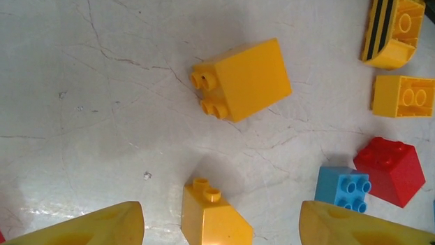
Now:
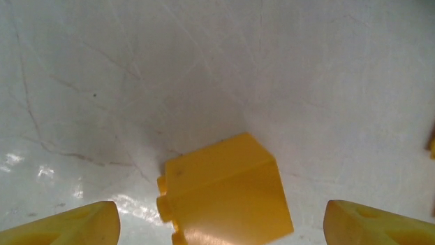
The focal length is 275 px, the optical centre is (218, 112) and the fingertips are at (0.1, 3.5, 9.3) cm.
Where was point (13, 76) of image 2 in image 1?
out of view
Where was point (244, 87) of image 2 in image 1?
[242, 9]
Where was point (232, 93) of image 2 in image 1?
[234, 14]
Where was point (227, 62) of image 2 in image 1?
out of view
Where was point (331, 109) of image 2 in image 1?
[298, 28]
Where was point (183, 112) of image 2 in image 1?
[202, 27]
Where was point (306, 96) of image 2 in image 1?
[281, 17]
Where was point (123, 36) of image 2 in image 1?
out of view
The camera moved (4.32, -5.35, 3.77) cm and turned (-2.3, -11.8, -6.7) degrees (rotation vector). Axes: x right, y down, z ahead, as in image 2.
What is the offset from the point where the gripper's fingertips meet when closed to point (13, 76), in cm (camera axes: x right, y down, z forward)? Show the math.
In image 1: out of view, so can't triangulate
Depth ≈ 9.9 cm
Right of the camera = (x - centre x) * depth / focal length = (13 - 218) * 9.9 / 275 = -7.4 cm
Down from the camera = (y - centre y) * depth / focal length = (76 - 112) * 9.9 / 275 = -1.3 cm
Offset = (right, down, depth) - fingertips = (-7.4, -1.3, 9.9) - (0.1, 3.5, 9.3) = (-7.5, -4.8, 0.6) cm
Between the fingers? no
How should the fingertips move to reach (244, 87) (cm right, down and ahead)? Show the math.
In image 1: (242, 9)
Lens distortion: small
Without the rotation = (242, 9) rotated by (2.3, 11.8, 6.7) degrees = (315, -2)
Disparity in y = -2 - 87 = -89 px
Pixels from centre = -2 - 112 = -114 px
Depth = (focal length * move down - pixels from centre * move ahead) / disparity = (275 * (-5.35) - (-114) * 3.77) / (-89) = (-1471.25 - (-429.78)) / (-89) = -1041.47 / (-89) = 11.7 cm
Right of the camera = (x - centre x) * depth / focal length = (244 - 218) * 11.7 / 275 = 1.1 cm
Down from the camera = (y - centre y) * depth / focal length = (87 - 112) * 11.7 / 275 = -1.1 cm
Offset = (right, down, depth) - fingertips = (1.1, -1.1, 11.7) - (0.1, 3.5, 9.3) = (1.0, -4.6, 2.4) cm
Between the fingers? no
